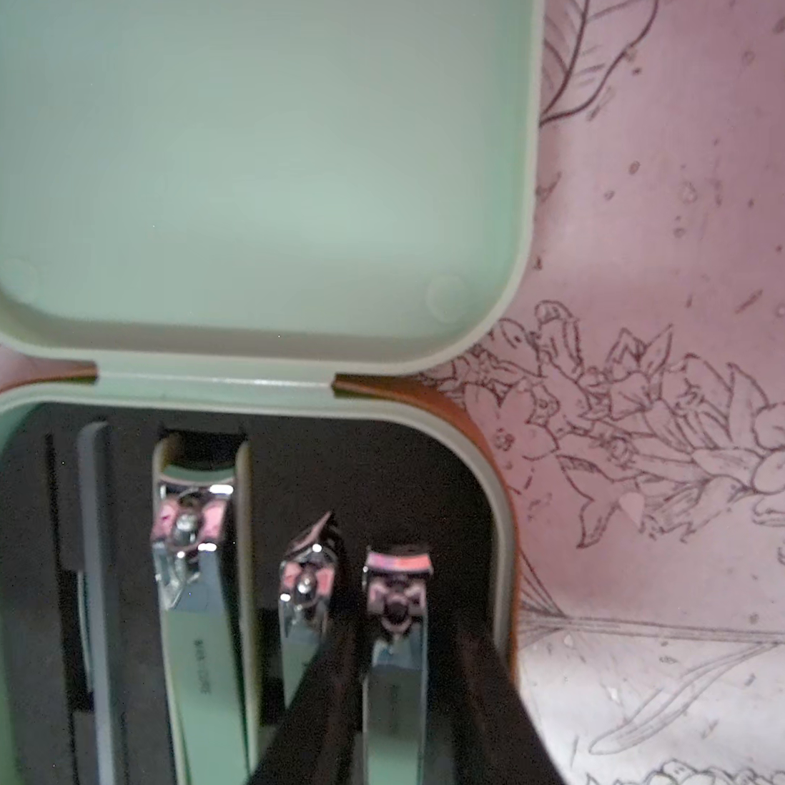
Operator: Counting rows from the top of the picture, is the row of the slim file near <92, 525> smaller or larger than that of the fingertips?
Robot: smaller
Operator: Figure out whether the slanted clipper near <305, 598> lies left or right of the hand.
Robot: left
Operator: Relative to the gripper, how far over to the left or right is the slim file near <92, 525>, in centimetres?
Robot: 6.3 centimetres left
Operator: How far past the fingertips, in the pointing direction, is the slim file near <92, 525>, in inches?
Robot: 0.4 inches
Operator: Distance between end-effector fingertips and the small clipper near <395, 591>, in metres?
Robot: 0.013 metres
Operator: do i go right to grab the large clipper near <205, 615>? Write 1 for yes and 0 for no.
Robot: 0
